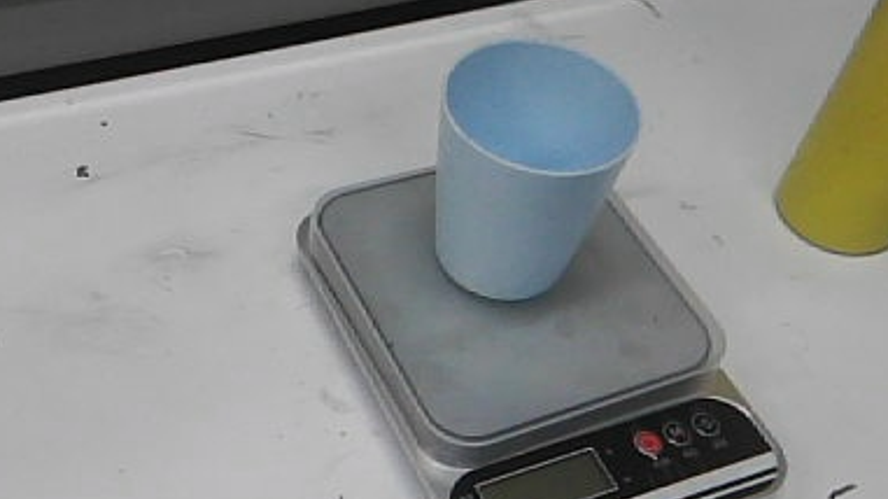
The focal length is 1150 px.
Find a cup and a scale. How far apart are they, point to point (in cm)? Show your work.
Cup: pixel (537, 134), depth: about 46.1 cm
Scale: pixel (574, 430), depth: about 46.0 cm
Gap across the image: about 11.9 cm
Depth gap = 46.1 - 46.0 = 0.1 cm
Total distance = sqrt(gap across the image^2 + depth gap^2) = sqrt(11.9^2 + 0.1^2) = 11.9 cm
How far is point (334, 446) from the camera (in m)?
0.471
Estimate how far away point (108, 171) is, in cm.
54.8
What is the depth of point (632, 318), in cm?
48.4
